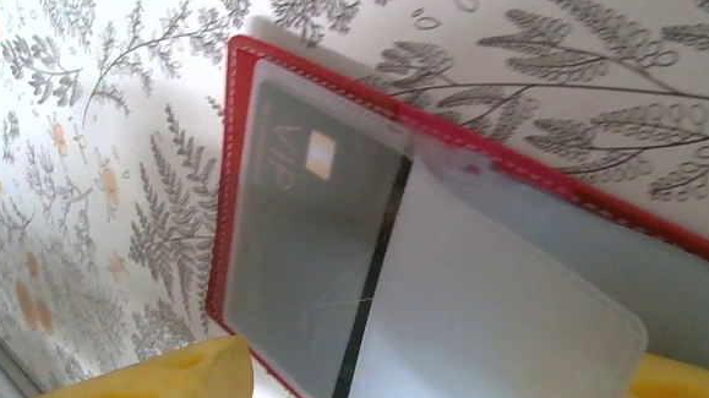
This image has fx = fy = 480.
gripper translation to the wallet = Left: 1 cm, then up: 1 cm, then forward: 3 cm.
